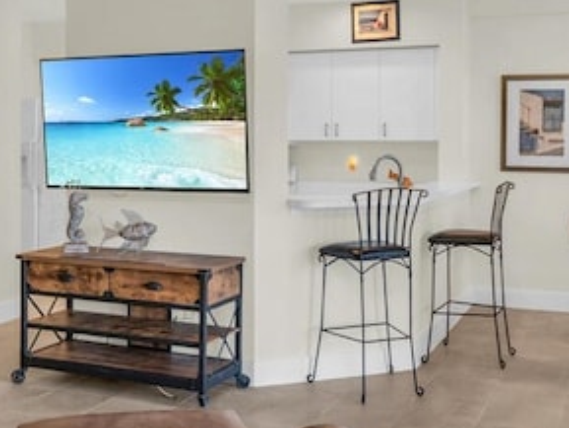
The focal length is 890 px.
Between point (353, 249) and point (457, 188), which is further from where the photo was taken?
point (457, 188)

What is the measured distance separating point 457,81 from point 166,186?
284 centimetres

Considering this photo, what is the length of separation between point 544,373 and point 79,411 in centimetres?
263

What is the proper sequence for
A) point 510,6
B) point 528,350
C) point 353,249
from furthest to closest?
point 510,6, point 528,350, point 353,249

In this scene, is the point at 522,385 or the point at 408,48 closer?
the point at 522,385

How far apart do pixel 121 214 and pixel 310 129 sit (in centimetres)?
262

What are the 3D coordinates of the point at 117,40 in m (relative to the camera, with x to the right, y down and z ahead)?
(-0.97, -1.00, 5.03)

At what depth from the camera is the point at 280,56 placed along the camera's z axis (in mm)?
4821

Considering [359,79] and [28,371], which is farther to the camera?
[359,79]

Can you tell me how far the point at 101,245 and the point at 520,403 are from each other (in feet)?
8.05

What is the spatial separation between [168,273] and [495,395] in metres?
1.83

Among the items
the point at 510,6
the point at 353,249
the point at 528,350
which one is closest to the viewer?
the point at 353,249

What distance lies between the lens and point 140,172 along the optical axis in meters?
4.98

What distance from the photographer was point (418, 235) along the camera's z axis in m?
5.43

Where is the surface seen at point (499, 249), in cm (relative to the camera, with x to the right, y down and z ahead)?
(156, 25, 656)

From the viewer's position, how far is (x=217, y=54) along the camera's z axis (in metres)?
4.71

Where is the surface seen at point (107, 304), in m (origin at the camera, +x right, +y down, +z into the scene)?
(-1.07, 0.54, 5.37)

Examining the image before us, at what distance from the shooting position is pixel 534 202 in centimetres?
704

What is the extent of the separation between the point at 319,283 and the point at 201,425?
2.74m

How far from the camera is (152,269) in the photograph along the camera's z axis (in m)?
4.50

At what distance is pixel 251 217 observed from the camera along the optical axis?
482 cm

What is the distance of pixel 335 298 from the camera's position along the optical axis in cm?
509

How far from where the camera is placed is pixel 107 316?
16.8 feet
